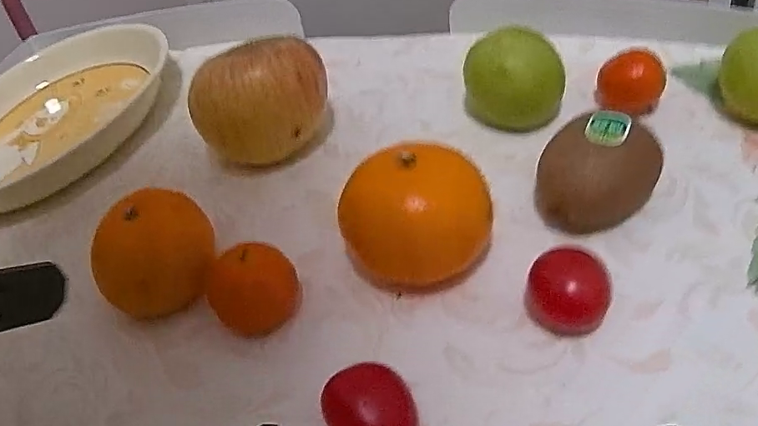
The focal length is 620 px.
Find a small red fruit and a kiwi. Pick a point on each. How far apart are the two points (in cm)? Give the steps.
Small red fruit: pixel (565, 283), depth ~ 22.5 cm
Kiwi: pixel (593, 182), depth ~ 25.3 cm
Offset in the image plane ~ 4.6 cm
Depth offset = 25.3 - 22.5 = 2.8 cm
Straight-line distance = sqrt(offset in the image plane**2 + depth offset**2) = sqrt(4.6**2 + 2.8**2) = 5.4 cm
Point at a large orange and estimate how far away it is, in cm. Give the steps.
Location: (416, 208)
Edges: (347, 244), (485, 185)
Size in the image = sqrt((485 - 347)**2 + (244 - 185)**2) = 150 px
Actual size ~ 5.9 cm
Distance = focal length * actual size / size in the image = 620 * 5.9 / 150 = 24.4 cm
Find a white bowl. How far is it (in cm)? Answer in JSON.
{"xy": [133, 42], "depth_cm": 39.8}
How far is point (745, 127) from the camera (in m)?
0.316
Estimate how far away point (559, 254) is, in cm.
23.2
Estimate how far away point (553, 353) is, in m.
0.233
